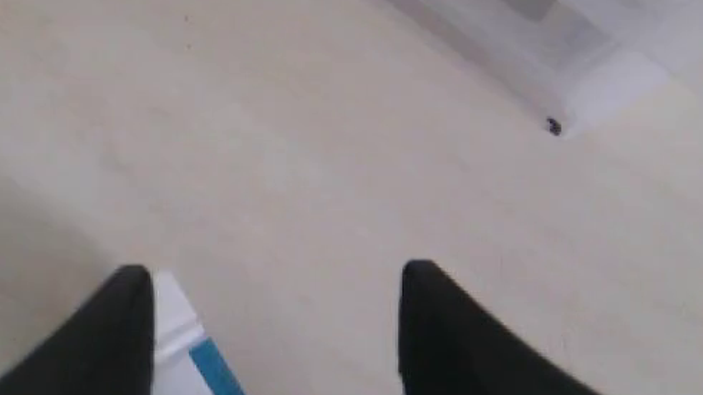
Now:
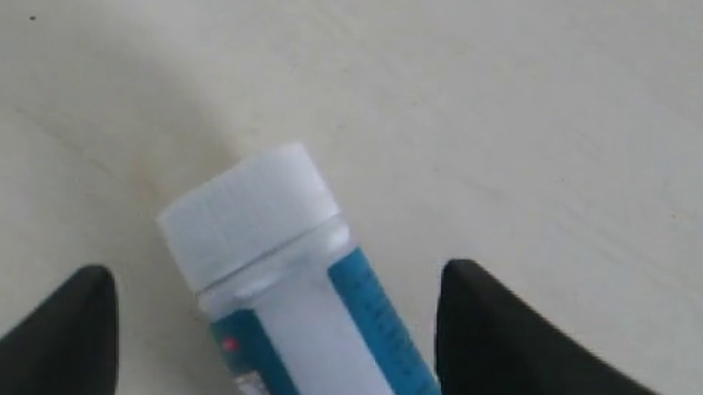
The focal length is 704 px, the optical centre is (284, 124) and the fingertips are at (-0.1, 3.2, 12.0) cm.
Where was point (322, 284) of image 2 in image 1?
[186, 362]
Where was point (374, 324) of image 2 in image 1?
[221, 386]
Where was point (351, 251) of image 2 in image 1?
[205, 340]
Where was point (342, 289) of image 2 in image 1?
[199, 365]
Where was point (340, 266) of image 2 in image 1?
[197, 350]
